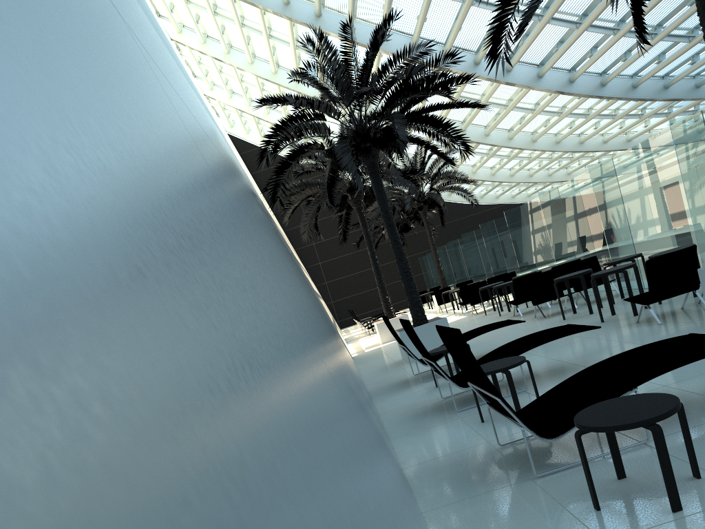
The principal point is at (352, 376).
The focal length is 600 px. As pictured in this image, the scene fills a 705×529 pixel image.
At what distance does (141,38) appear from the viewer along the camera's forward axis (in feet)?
11.7

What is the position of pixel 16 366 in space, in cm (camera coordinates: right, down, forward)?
(-20, -1, 35)

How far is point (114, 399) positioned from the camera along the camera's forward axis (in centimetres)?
45

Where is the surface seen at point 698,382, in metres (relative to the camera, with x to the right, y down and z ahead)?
(2.95, 0.05, 5.11)

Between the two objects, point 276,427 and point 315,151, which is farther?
point 315,151

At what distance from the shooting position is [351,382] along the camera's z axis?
17.3 feet

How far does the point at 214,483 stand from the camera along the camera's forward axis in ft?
1.83

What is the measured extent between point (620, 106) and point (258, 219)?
19.7m

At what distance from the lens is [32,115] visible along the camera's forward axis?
0.65m

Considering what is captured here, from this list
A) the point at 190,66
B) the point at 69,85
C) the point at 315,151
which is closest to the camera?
the point at 69,85

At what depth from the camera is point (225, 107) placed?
32.7 metres

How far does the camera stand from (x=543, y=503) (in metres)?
3.72

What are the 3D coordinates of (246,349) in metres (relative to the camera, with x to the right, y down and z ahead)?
(-0.20, -0.05, 1.11)

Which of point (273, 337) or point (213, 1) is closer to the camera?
point (273, 337)

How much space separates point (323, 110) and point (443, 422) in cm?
734

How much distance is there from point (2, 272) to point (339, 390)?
2.64 metres

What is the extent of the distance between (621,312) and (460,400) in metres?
4.43

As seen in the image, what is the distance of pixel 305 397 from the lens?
157cm

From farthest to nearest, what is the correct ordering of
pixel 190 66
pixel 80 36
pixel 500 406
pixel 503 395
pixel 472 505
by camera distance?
pixel 190 66 → pixel 503 395 → pixel 500 406 → pixel 472 505 → pixel 80 36

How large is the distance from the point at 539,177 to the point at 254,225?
2907 centimetres

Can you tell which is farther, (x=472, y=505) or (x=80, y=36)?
(x=472, y=505)

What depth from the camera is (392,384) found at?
33.1 feet

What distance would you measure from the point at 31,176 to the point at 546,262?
17.4 meters
